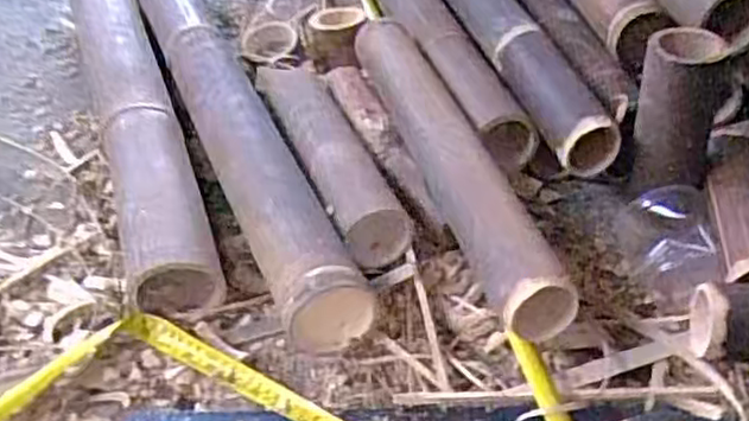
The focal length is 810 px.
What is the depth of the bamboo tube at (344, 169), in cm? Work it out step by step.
Opposite edges: (280, 68), (393, 264)
Physical span ≈ 23.8 cm
Span in pixels = √((393 − 280)² + (264 − 68)²) = 226 px
Depth = focal length × physical span ÷ span in pixels = 810 × 23.8 ÷ 226 = 85.3 cm
